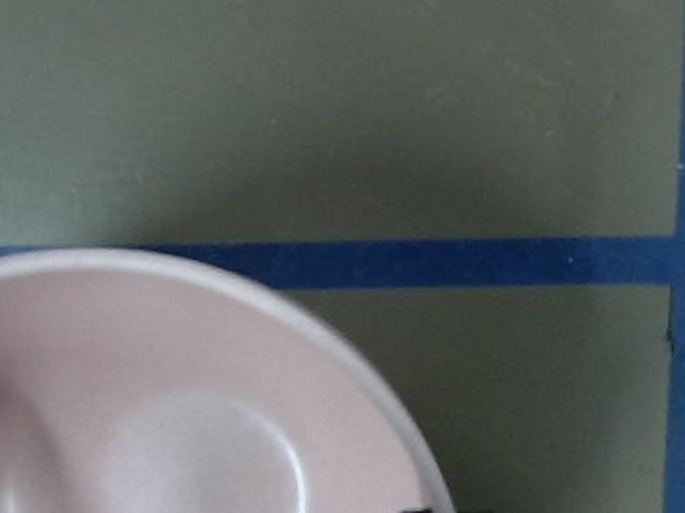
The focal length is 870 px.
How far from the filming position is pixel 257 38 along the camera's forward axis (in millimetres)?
169

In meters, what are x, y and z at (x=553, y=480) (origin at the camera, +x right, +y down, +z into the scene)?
(0.045, 0.047, 0.182)

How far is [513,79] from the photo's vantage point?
0.550ft

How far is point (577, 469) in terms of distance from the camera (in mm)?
181

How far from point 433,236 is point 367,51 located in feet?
0.13

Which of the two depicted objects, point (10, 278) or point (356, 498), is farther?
point (356, 498)

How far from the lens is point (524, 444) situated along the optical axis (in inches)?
7.12

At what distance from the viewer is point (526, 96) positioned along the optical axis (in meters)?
0.17

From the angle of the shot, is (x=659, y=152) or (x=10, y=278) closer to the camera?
(x=10, y=278)

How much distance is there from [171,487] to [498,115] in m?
0.10

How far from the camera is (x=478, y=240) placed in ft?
0.57

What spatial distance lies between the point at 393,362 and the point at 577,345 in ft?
0.12

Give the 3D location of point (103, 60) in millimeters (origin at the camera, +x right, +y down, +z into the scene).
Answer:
(-46, -38, 171)

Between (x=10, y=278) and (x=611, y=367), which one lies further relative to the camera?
(x=611, y=367)

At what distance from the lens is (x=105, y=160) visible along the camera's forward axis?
0.17 m

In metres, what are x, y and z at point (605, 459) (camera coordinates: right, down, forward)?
(0.055, 0.043, 0.181)

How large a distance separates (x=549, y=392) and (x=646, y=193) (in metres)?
0.04

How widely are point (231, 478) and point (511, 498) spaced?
0.194ft

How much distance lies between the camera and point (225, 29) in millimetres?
169

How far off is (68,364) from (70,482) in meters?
0.03

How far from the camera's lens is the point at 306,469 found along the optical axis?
6.92 inches
